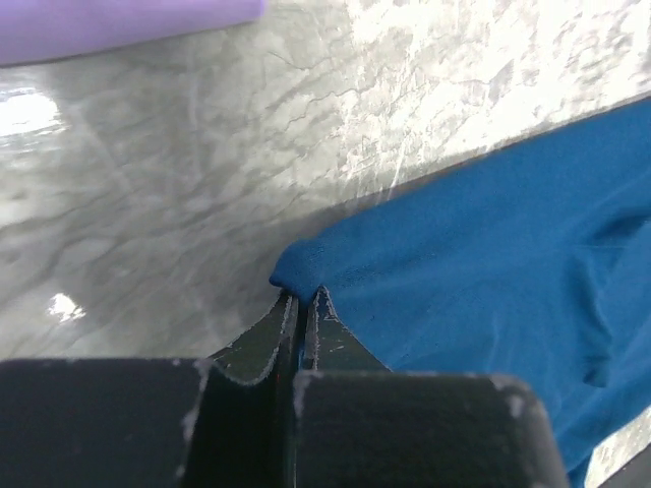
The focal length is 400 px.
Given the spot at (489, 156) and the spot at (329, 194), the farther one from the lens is the spot at (489, 156).
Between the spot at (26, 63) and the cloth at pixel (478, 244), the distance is 20.2 centimetres.
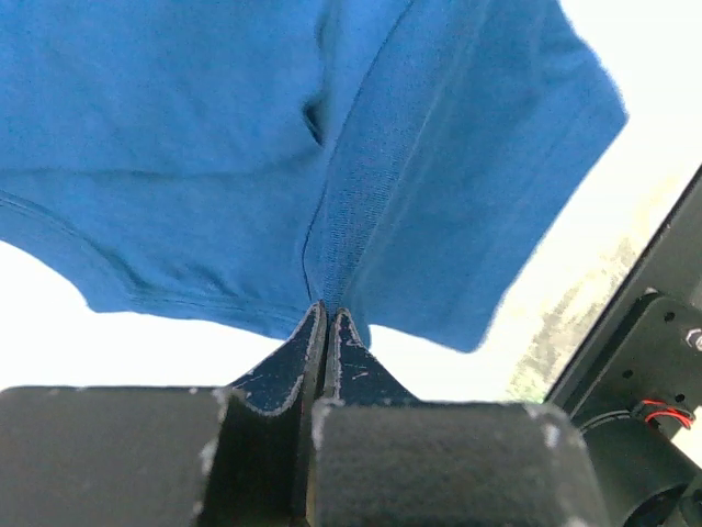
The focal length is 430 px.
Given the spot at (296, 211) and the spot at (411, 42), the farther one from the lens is the spot at (296, 211).
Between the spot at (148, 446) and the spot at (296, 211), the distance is 19.2 centimetres.
